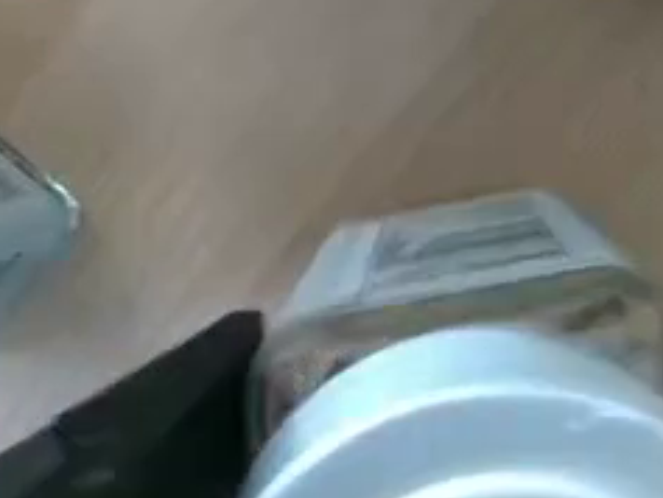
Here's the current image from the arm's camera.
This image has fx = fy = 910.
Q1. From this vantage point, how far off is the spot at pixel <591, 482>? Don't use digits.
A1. Sixty-one millimetres.

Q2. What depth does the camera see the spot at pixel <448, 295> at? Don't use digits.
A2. Ninety-two millimetres.

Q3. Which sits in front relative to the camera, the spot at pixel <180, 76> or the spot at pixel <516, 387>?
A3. The spot at pixel <516, 387>.

